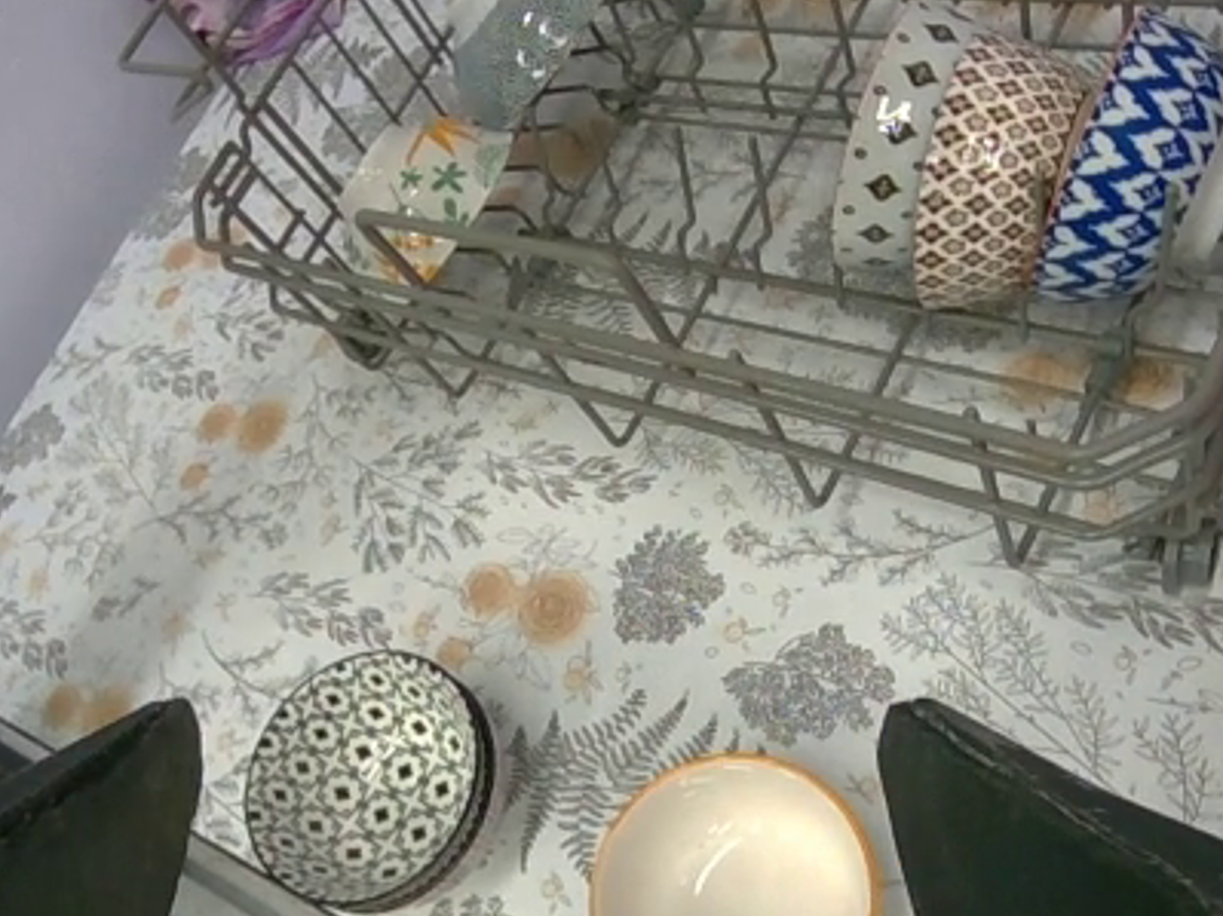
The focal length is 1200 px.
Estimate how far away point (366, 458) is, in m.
0.705
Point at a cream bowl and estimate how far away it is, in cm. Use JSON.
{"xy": [734, 893], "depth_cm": 48.0}
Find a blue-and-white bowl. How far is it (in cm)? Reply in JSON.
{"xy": [1169, 96], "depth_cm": 42.2}
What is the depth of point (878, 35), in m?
0.661
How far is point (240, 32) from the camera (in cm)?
92.7
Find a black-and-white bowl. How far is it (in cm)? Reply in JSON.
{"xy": [372, 764], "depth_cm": 53.1}
